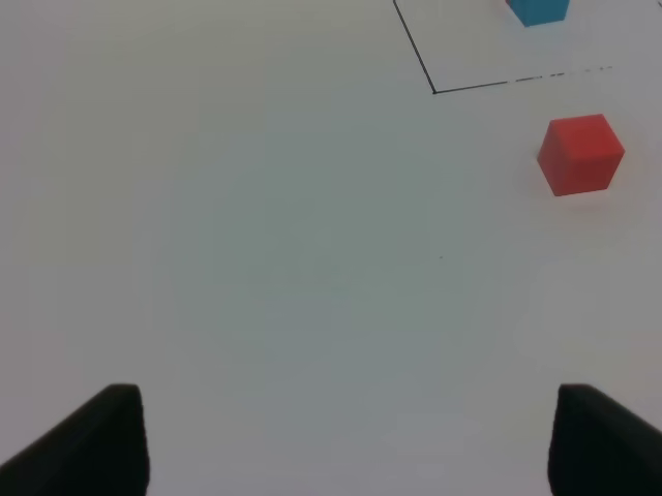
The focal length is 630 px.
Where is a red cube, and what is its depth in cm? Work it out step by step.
Location: (580, 155)
Edge pixels: (538, 160), (623, 148)
Size in pixels = sqrt((623 - 538)^2 + (160 - 148)^2) = 86 px
Real size ≈ 5.9 cm
Depth = focal length * real size / size in pixels = 630 * 5.9 / 86 = 43.2 cm
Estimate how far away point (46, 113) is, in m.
0.548
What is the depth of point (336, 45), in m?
0.595
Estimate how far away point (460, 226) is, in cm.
43.8
